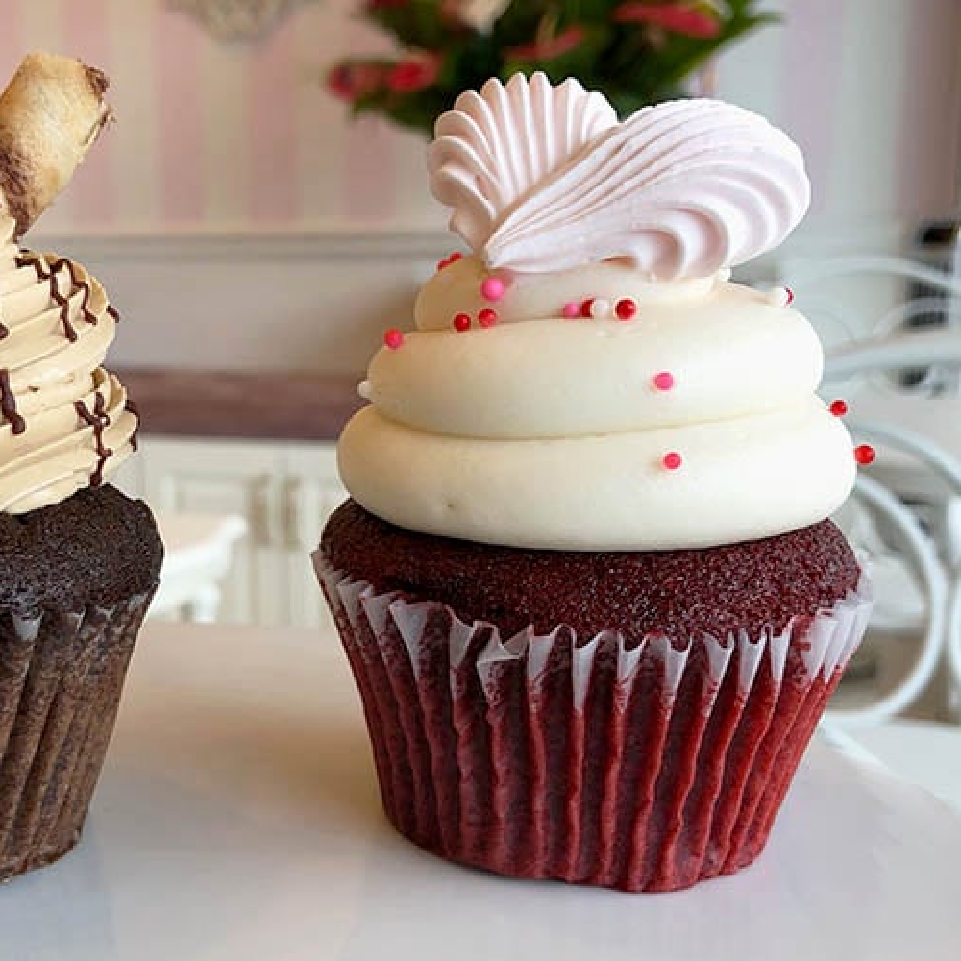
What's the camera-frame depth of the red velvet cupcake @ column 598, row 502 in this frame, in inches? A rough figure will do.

9

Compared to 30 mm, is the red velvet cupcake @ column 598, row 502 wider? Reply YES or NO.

YES

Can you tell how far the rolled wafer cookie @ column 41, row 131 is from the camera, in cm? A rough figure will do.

25

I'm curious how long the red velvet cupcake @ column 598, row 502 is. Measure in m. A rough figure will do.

0.10

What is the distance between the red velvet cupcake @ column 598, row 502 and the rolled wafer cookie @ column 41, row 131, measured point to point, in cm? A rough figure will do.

9

